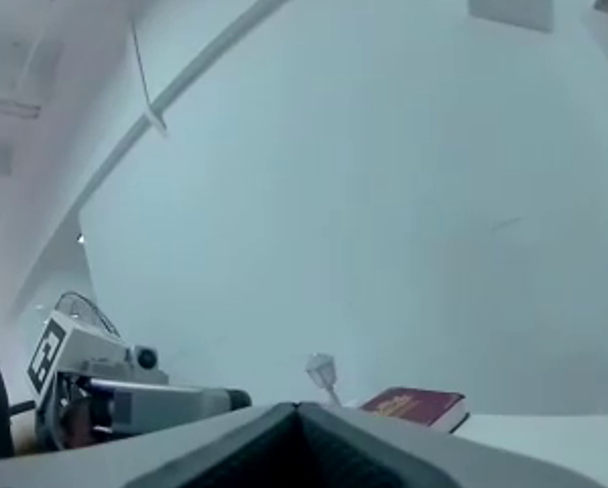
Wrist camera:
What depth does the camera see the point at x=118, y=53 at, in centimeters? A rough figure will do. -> Its depth is about 142 cm.
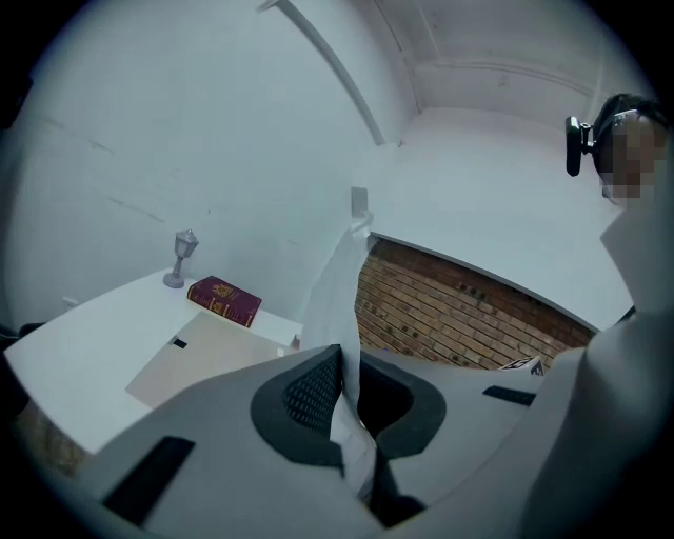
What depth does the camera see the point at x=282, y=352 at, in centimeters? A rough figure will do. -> Its depth is about 42 cm.
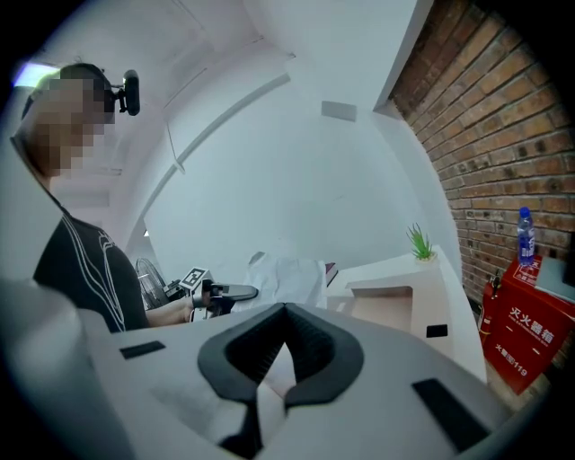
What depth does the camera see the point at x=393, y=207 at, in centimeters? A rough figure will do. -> Its depth is about 71 cm.
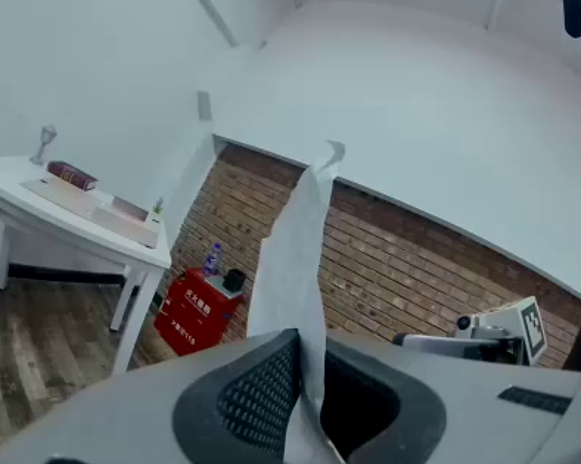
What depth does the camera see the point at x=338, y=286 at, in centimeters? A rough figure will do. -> Its depth is about 117 cm.
